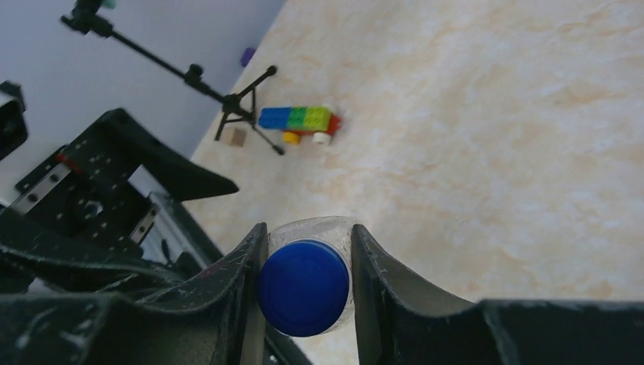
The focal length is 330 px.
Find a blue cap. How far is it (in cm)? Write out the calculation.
Location: (304, 273)
Endpoints: (304, 239), (304, 336)
Size in the image = 336 - 239 = 97 px
Real size: about 3.0 cm
Depth = focal length * real size / size in the image = 330 * 3.0 / 97 = 10.2 cm
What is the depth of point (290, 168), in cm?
55.4
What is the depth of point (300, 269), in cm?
10.7
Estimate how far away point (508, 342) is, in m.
0.033
